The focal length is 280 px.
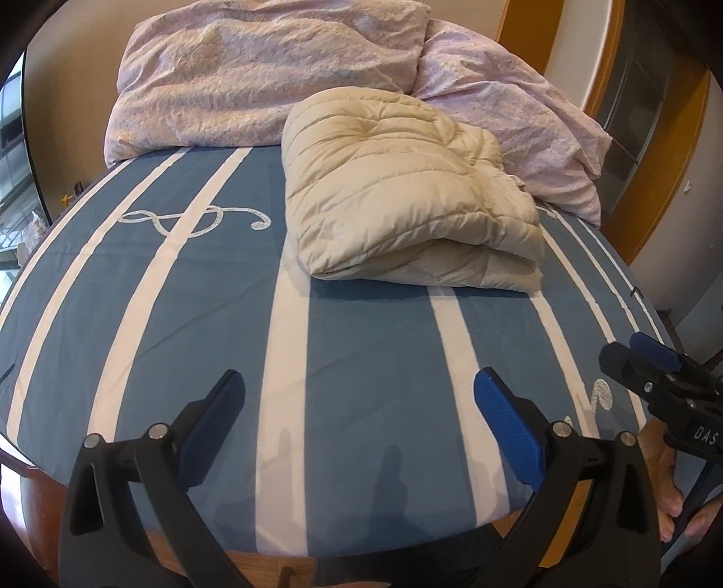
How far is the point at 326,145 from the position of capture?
0.243 m

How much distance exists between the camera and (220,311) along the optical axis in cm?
19.6

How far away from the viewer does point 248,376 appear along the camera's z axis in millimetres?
168

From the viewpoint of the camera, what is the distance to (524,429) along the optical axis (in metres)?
0.068

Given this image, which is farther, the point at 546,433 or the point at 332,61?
the point at 332,61

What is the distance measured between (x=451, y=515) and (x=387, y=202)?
0.714 ft

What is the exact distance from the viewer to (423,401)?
0.179 meters

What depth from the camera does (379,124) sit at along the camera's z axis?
0.916ft

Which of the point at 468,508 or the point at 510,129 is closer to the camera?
the point at 468,508

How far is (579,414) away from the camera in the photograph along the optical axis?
0.182m

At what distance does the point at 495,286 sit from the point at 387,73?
1.412 ft

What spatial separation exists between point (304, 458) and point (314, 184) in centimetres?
21.0

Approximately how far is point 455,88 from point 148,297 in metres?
0.570

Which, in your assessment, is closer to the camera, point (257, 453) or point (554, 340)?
point (257, 453)

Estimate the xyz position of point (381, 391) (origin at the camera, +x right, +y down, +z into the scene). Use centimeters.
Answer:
(1.5, 6.4, 17.9)

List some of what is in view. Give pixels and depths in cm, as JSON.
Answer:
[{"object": "beige quilted puffer garment", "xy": [407, 190], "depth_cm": 19.4}]

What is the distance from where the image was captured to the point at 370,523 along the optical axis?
0.120 meters

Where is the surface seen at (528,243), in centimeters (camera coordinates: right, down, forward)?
(16.1, -5.0, 22.7)
